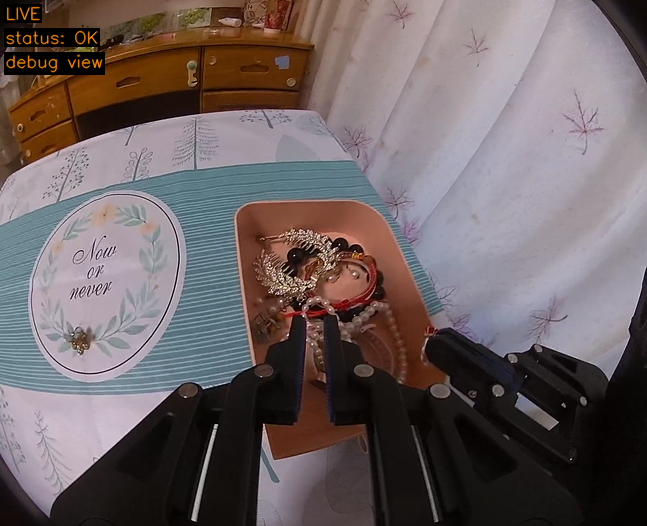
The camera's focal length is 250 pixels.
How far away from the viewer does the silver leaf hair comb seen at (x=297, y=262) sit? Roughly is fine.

21 centimeters

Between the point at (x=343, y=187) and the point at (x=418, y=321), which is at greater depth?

the point at (x=343, y=187)

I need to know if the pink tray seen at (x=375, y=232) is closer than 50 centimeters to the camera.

yes

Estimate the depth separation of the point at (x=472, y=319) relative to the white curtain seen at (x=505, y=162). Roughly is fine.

15 centimeters

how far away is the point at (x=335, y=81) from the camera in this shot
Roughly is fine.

58 centimeters

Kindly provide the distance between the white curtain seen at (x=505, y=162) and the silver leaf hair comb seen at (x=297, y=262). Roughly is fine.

27 centimeters

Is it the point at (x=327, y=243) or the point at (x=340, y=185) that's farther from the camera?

the point at (x=340, y=185)

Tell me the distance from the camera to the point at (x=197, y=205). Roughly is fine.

24 centimeters

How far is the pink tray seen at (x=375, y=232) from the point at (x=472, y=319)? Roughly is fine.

30 centimeters

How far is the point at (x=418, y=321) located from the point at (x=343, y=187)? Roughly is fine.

19 centimeters

